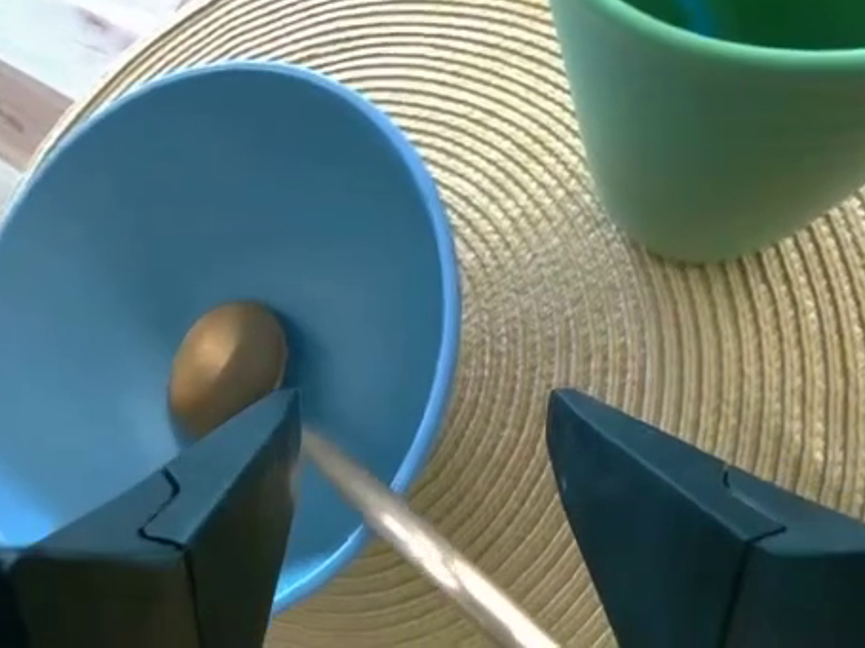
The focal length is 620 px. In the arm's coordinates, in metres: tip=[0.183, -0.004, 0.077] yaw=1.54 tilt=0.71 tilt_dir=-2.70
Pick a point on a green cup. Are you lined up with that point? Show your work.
Green cup: at (767, 75)
Going straight down, the gripper lands at: (516, 438)
Error right in the picture ≈ 0.053 m
Error up in the picture ≈ 0.043 m
Picture right, in the arm's axes = (cos(yaw), sin(yaw)) = (cos(1.54), sin(1.54)) = (0.031, 1.000)
Picture up, in the arm's axes = (-sin(yaw), cos(yaw)) = (-1.000, 0.031)
Move = error right × picture right + error up × picture up = 0.053 × (0.031, 1.000) + 0.043 × (-1.000, 0.031) = (-0.041, 0.054) m
New position = tip + move = (0.183, -0.004) + (-0.041, 0.054) = (0.142, 0.050) m
Length of the move = √((-0.041)² + 0.054²) = 0.068 m
Lined up (within 0.02 m)? 0.068 ≥ 0.02, so no
